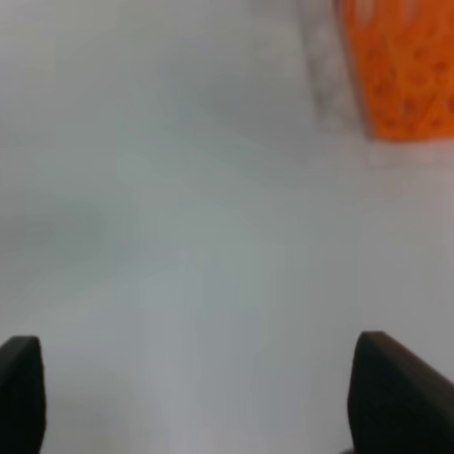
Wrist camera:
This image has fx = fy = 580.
Centering the tool tip on the rack at 417,66 calls for a sideways translation of 16.4 centimetres to the right.
In the wrist camera image, pointing straight at the rack at 417,66 requires the gripper to move up.
In the gripper's forward direction, the gap from the tips to the rack at 417,66 measures 32.7 centimetres.
